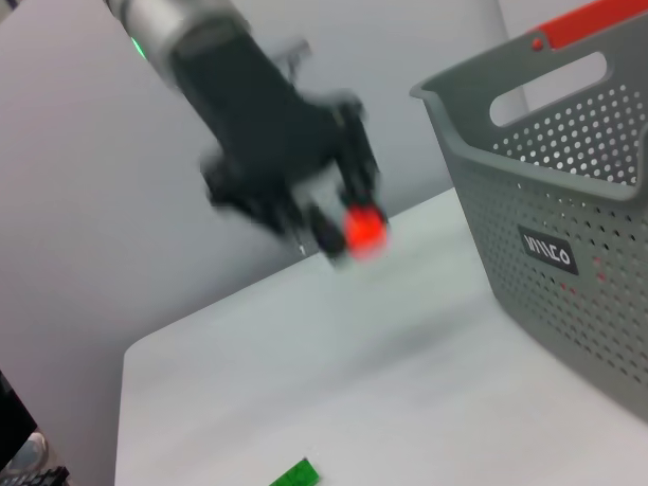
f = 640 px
The storage bin located at column 573, row 252 appears at a camera distance of 34.9 centimeters.
The distance of the storage bin located at column 573, row 252 from the white table located at column 403, row 400 is about 17.5 centimeters.
The camera is separated from the white table located at column 403, row 400 by 46.3 centimeters.
Pixel column 121, row 147 has a depth from the camera of 72.7 centimeters.
